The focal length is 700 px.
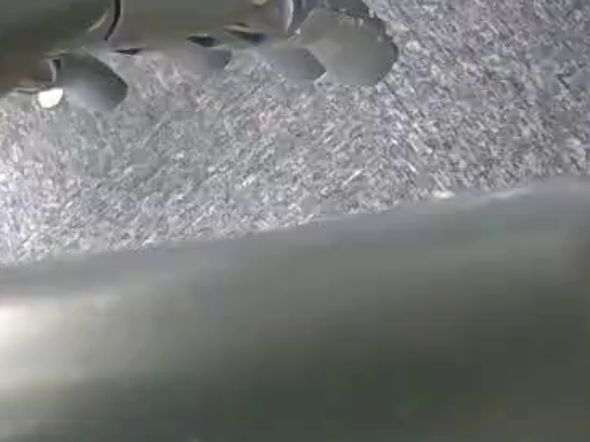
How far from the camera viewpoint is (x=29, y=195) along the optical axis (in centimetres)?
70.3

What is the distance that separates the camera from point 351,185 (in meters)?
0.559

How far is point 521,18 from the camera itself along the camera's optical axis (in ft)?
1.732

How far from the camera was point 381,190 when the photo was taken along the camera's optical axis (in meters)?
0.547

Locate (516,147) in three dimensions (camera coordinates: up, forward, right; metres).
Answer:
(0.050, 0.511, 0.151)

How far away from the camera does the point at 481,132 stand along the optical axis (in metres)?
0.524

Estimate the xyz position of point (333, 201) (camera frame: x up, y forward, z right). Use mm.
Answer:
(14, 562, 28)

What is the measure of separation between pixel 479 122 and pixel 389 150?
0.067 meters

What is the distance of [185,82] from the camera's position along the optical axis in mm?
647

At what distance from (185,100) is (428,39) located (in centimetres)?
22.1

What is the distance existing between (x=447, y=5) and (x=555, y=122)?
0.125 m

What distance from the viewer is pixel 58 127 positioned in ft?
2.316

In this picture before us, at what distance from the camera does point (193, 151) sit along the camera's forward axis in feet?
2.066

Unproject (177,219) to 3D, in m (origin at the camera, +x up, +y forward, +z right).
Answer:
(0.001, 0.621, -0.108)

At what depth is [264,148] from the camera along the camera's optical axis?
1.968ft
